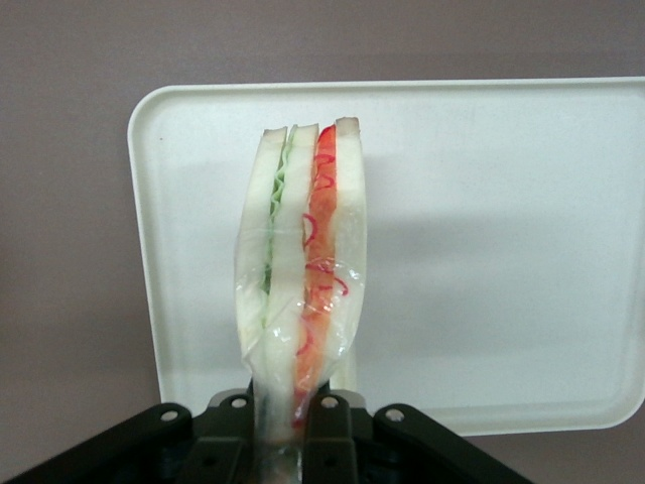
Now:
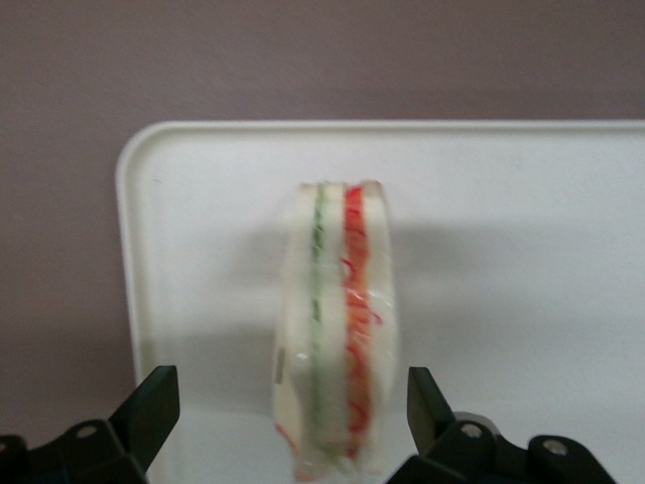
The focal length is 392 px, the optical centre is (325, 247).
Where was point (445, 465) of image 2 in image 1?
on the gripper
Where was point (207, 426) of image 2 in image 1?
[210, 353]
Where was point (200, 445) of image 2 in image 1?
[205, 369]
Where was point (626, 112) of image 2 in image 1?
[562, 70]
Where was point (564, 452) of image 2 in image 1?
on the gripper
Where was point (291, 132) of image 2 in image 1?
[275, 93]
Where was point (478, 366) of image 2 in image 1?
[442, 296]
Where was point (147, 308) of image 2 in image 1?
[156, 250]
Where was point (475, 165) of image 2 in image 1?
[434, 119]
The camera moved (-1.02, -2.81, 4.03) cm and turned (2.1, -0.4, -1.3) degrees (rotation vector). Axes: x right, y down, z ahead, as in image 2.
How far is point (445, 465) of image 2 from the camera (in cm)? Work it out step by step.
Same point in image 1: it moves with the camera, so can't triangulate
Depth ≈ 8.9 cm
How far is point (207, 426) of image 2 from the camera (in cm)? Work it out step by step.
Same point in image 1: (210, 353)
Lens distortion: small
With the camera's turn undone = (210, 353) rotated by (-2.1, 0.4, 1.3) degrees = (209, 366)
Parallax in y = 366 - 426 = -60 px
Pixels from centre = 366 - 247 = 119 px
Depth = (focal length · move down - pixels from centre · move ahead) / parallax = (392 · (-2.81) - 119 · 4.03) / (-60) = (-1101.52 - 479.57) / (-60) = -1581.09 / (-60) = 26.4 cm
